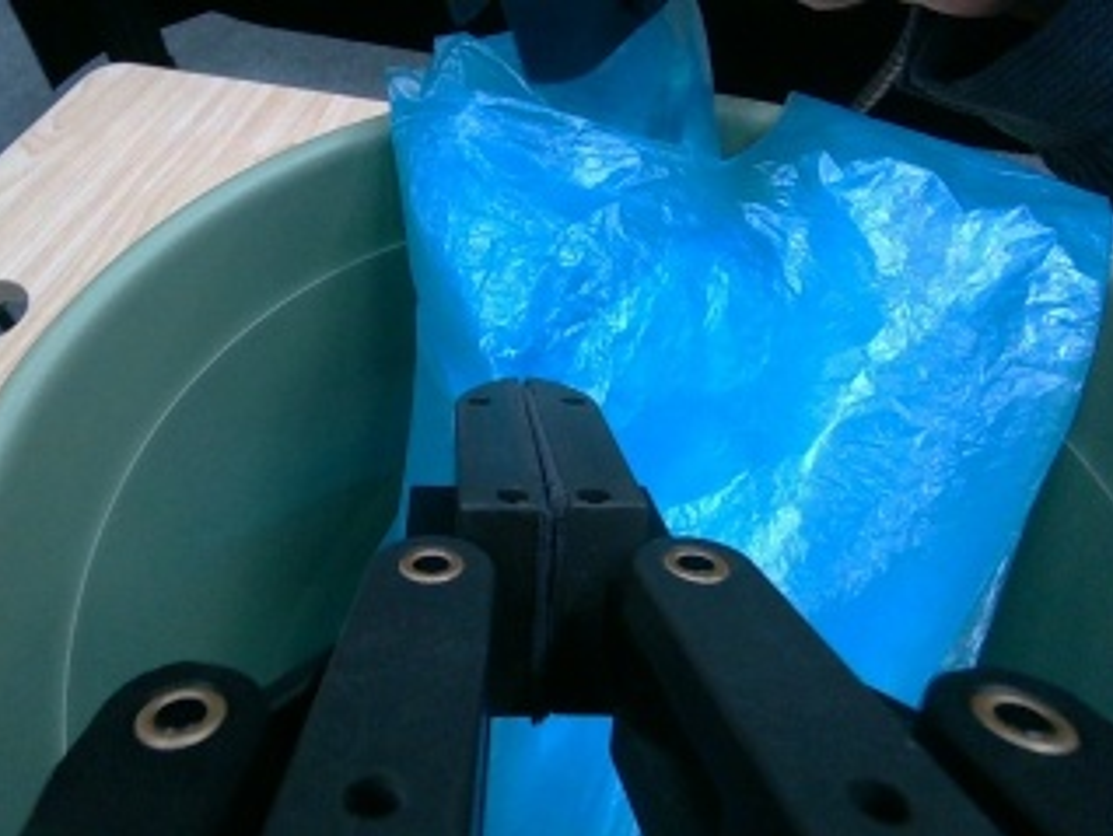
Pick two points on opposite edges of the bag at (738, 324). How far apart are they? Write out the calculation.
Actual span: about 13.5 cm
Edges: (401, 178), (1050, 459)
Span in the image = sqrt((1050 - 401)^2 + (459 - 178)^2) = 707 px
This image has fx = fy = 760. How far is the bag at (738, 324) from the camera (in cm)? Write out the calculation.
Distance from the camera = focal length * actual span / span in the image = 760 * 13.5 / 707 = 14.5 cm
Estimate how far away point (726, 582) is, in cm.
7.1
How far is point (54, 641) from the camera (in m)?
0.13
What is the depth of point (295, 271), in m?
0.18
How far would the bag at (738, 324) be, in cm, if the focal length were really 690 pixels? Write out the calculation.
Distance from the camera = focal length * actual span / span in the image = 690 * 13.5 / 707 = 13.2 cm
